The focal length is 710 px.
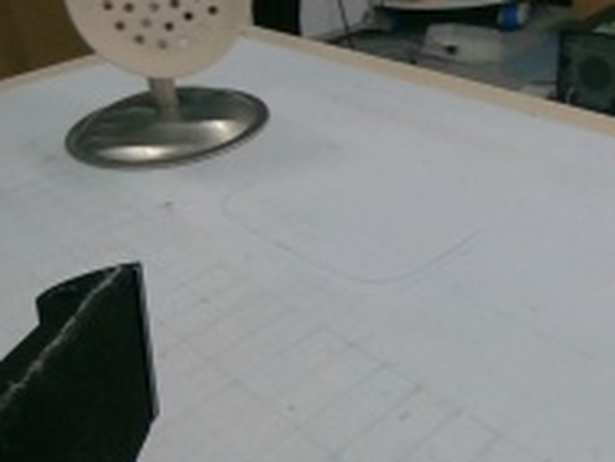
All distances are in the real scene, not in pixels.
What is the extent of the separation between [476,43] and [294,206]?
251.3cm

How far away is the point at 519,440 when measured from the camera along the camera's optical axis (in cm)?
24.2

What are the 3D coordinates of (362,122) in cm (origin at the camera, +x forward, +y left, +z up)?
(51.3, -4.1, 7.8)

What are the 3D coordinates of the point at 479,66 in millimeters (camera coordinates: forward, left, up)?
(2623, -645, 609)

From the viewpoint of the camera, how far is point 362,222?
0.387m

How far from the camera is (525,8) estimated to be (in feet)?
10.009

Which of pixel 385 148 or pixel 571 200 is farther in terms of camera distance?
pixel 385 148

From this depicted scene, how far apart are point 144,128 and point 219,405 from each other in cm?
29.1

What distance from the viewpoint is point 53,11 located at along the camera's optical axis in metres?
1.977

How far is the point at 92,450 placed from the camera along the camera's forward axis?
81 mm

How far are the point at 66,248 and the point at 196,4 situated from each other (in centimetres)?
18.4

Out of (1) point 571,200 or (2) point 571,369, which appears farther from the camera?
(1) point 571,200

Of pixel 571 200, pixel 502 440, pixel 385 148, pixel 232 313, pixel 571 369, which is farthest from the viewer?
pixel 385 148

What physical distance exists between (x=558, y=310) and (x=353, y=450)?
0.386 feet

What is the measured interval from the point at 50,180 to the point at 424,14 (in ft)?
9.246

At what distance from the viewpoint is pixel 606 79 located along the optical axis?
1.653 meters

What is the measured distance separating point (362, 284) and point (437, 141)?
0.559ft

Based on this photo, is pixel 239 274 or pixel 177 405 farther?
pixel 239 274

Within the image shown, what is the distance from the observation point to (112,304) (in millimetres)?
89

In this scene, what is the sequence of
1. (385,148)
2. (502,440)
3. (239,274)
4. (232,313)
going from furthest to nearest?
(385,148) → (239,274) → (232,313) → (502,440)

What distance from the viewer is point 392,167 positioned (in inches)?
17.53

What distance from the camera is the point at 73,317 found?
81 millimetres

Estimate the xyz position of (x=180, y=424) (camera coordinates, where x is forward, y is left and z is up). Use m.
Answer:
(0.270, 0.048, -0.074)
